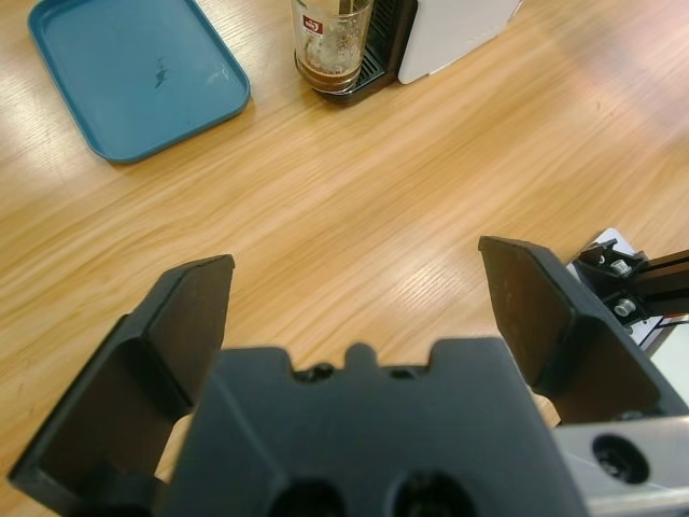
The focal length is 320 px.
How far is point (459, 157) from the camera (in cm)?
36.5
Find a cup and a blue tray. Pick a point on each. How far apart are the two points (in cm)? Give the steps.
Cup: pixel (331, 27), depth ≈ 26.2 cm
Blue tray: pixel (144, 72), depth ≈ 33.6 cm
Offset in the image plane ≈ 20.4 cm
Depth offset = 33.6 - 26.2 = 7.4 cm
Straight-line distance = √(offset in the image plane² + depth offset²) = √(20.4² + 7.4²) = 21.7 cm
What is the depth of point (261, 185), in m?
0.33
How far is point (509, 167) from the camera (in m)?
0.37
